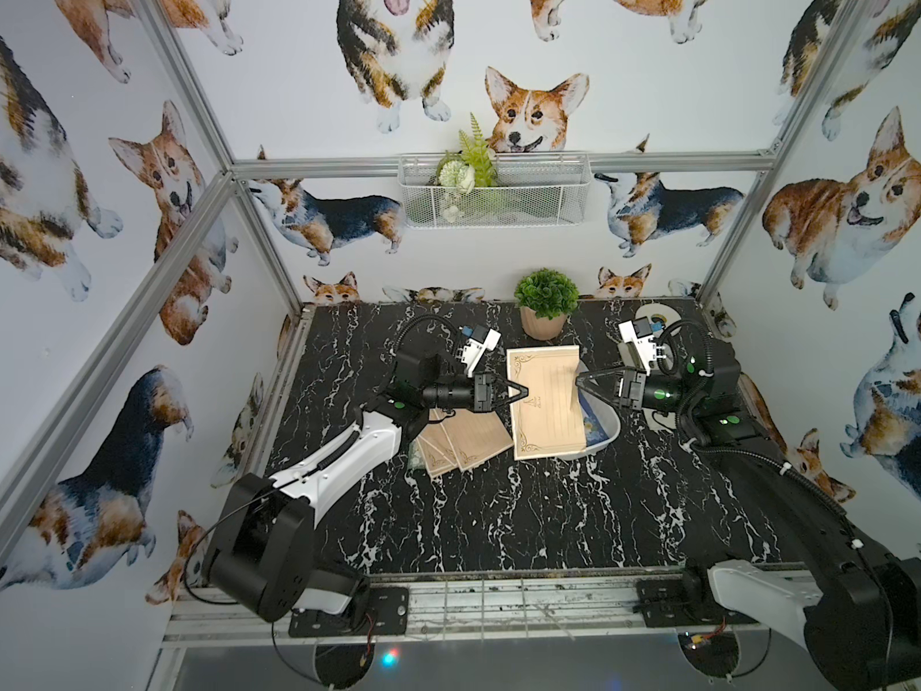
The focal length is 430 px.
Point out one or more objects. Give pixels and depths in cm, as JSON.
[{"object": "artificial fern and flower", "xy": [458, 175], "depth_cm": 83.7}]
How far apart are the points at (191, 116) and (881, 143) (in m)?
1.247
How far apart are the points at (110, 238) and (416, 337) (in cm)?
47.6
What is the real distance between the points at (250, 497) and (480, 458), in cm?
54.1
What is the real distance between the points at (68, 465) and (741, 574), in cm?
89.5
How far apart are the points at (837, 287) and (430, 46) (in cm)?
89.2
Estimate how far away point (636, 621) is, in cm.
74.8
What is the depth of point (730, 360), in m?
0.586
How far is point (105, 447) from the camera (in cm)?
61.2
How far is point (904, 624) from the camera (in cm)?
40.7
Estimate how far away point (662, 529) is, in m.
0.845
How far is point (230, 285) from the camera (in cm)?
94.6
